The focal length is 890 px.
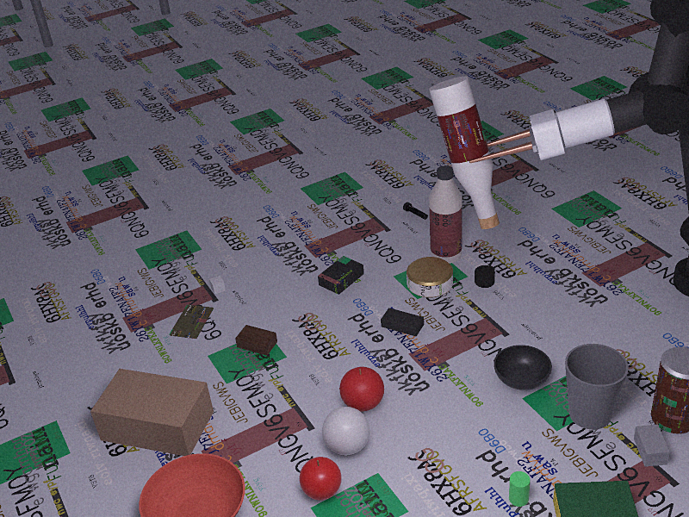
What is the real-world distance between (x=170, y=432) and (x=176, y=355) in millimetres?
234

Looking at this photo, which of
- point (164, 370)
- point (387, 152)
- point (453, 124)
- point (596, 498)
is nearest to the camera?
point (596, 498)

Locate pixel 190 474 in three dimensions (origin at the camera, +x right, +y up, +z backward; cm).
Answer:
(-22.6, -31.7, -131.6)

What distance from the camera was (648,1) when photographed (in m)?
2.618

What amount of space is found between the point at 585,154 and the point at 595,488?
94.9 cm

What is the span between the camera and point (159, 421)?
4.392 feet

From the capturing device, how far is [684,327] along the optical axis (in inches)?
59.41

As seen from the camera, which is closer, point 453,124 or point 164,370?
point 453,124

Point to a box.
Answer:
(340, 275)

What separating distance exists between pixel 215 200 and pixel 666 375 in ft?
3.402

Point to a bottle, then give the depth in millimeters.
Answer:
(466, 144), 1322 millimeters

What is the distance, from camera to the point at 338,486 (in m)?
1.269

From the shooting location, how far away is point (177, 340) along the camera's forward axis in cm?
158.5

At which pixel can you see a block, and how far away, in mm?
(256, 339), 1536 mm

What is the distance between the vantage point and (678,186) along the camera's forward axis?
1845 mm

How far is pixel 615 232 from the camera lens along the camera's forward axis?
173.8 centimetres

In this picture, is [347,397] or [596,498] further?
[347,397]

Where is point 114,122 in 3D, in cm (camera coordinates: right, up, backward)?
(-58.3, 34.4, -227.1)

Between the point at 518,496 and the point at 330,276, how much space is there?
22.86 inches

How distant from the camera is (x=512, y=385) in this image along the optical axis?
1399mm
